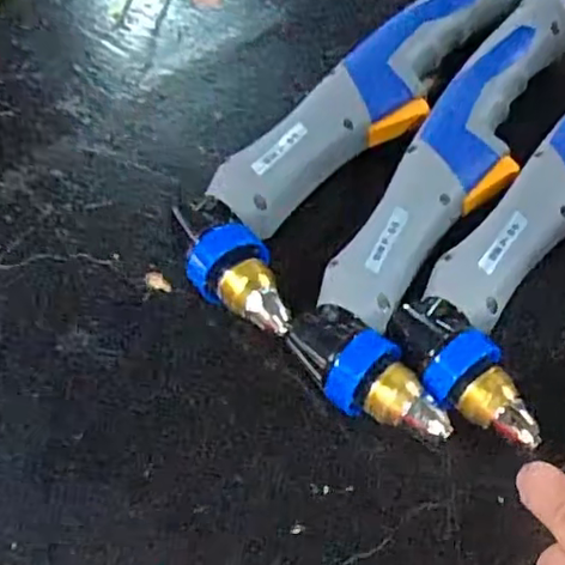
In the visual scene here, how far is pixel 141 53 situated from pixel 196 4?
5.0 cm

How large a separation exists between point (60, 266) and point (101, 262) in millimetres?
20

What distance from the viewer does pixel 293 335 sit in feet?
1.03

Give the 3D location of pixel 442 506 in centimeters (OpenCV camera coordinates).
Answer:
(6.7, 9.4, 28.2)

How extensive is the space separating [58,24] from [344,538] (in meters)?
0.35

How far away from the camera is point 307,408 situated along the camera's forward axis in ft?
1.03

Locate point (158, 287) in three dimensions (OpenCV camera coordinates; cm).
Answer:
(-5.9, 0.5, 36.1)

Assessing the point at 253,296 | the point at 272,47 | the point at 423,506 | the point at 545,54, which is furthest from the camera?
the point at 272,47

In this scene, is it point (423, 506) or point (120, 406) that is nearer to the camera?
point (423, 506)

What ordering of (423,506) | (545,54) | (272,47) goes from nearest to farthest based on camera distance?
(423,506) < (545,54) < (272,47)

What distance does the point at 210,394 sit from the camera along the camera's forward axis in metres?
0.33

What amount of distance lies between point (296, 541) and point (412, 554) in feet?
0.16

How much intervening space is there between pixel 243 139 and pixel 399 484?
21.2 cm

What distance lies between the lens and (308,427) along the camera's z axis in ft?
1.01

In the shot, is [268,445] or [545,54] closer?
[268,445]

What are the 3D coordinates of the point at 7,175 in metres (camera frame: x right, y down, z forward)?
(-0.139, -0.051, 0.409)

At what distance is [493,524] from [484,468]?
2.5 cm

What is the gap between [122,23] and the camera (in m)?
0.47

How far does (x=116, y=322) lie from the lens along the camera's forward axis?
351mm

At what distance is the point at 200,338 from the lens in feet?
1.13

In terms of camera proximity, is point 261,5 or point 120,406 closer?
point 120,406

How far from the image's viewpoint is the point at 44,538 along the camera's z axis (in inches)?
11.45

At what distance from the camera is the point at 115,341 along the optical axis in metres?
0.34
